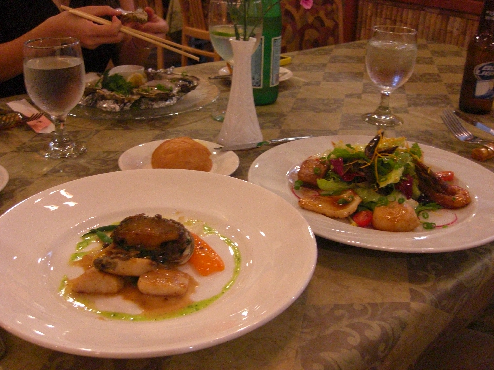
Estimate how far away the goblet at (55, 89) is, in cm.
73.0
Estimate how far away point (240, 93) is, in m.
0.743
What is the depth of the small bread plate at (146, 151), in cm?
70.7
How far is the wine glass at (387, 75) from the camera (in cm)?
88.5
